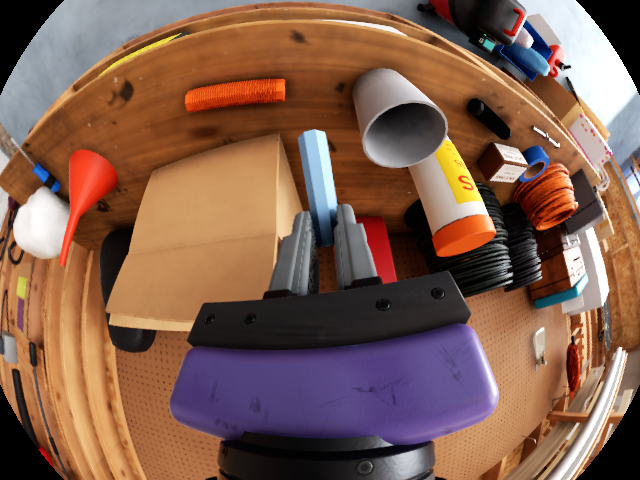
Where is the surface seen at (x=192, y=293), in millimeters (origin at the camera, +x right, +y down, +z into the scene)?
(-129, 54, 183)

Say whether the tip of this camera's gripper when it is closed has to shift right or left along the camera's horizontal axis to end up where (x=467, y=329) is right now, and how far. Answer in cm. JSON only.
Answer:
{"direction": "right", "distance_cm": 3.5}

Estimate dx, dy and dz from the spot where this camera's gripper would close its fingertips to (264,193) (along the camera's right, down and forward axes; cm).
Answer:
(-7.2, -4.5, 9.3)

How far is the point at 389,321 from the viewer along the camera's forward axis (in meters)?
0.054

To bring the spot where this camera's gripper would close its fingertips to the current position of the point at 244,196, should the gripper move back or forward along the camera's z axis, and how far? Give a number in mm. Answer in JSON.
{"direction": "forward", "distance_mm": 95}

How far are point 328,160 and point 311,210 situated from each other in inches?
1.58

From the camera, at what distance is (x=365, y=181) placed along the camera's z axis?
424 millimetres

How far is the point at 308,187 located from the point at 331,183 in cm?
1.7

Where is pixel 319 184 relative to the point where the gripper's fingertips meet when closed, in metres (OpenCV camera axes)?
(-0.005, -0.028, -0.007)

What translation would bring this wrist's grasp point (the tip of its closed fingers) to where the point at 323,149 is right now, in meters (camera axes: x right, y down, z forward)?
(-0.002, -0.057, -0.004)

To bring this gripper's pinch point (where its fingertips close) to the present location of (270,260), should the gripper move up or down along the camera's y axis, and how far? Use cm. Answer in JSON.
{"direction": "down", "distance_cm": 3.1}

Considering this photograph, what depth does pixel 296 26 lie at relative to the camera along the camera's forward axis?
0.464 ft

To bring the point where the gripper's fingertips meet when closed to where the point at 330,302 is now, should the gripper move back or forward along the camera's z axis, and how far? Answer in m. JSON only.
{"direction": "back", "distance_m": 0.089}

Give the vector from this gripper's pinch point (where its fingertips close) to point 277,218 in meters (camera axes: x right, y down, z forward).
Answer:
(-0.052, -0.013, 0.080)

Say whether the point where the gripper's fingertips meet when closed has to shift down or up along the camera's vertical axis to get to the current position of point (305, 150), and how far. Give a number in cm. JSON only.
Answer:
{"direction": "up", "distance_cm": 5.6}

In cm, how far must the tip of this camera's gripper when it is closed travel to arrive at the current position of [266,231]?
9.7

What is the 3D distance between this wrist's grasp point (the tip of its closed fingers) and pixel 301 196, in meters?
0.317

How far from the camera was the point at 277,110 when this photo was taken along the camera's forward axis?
0.819 ft

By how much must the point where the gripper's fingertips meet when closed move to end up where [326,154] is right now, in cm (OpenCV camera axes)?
(0.0, -5.3, -0.3)

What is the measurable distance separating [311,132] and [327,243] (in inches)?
3.36
